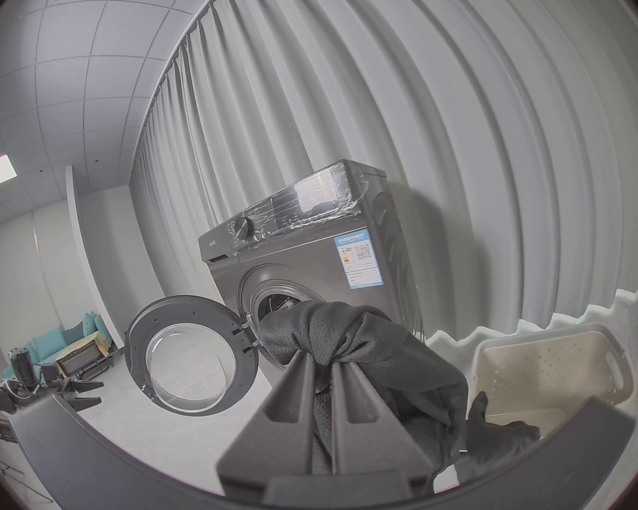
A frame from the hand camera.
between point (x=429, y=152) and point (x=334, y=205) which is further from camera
Point (x=429, y=152)
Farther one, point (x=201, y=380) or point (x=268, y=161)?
Point (x=268, y=161)
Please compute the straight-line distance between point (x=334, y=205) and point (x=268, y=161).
Approx. 87.4cm
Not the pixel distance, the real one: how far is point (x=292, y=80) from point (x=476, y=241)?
Approx. 110.8cm
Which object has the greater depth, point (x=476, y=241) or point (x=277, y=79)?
Point (x=277, y=79)
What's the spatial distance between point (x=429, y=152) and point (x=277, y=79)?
Approx. 91.5cm
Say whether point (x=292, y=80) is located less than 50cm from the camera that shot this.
No
